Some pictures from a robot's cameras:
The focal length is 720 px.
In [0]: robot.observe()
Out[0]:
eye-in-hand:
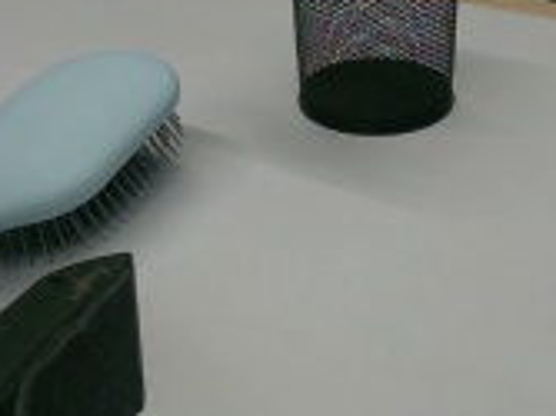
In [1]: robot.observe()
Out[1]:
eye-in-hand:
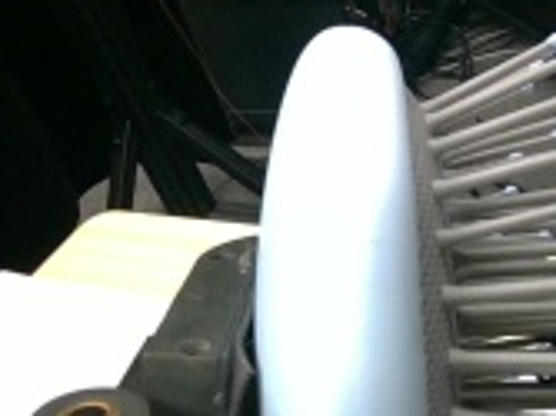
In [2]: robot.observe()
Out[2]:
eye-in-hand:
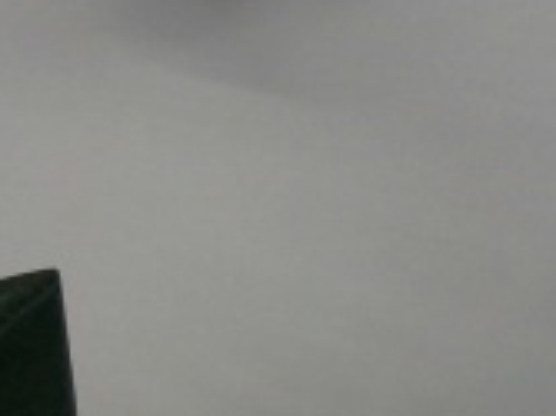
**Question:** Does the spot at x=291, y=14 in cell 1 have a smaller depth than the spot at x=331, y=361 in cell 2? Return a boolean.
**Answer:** false

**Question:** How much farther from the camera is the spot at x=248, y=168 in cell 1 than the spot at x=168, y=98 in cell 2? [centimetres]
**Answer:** 127.1 centimetres

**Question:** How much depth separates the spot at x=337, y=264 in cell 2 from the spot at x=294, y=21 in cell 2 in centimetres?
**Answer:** 6.4 centimetres

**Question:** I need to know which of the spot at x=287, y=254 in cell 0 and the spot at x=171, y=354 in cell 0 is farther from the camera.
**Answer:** the spot at x=287, y=254 in cell 0

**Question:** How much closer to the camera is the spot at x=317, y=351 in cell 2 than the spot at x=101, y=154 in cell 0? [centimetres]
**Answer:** 10.5 centimetres

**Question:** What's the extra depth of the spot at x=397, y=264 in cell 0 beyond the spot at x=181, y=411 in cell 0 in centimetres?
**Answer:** 5.0 centimetres

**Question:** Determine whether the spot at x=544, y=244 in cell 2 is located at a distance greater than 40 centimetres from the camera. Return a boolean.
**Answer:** false

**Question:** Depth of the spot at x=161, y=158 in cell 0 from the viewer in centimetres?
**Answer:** 35.1 centimetres

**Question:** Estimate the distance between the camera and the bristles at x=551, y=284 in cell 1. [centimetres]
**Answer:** 8.2 centimetres

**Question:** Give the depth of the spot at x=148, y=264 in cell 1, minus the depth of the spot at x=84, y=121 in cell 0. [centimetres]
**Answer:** 23.8 centimetres

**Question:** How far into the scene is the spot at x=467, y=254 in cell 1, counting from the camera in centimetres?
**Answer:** 8.7 centimetres

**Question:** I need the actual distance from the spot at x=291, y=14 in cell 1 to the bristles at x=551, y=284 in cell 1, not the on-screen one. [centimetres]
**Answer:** 147.6 centimetres

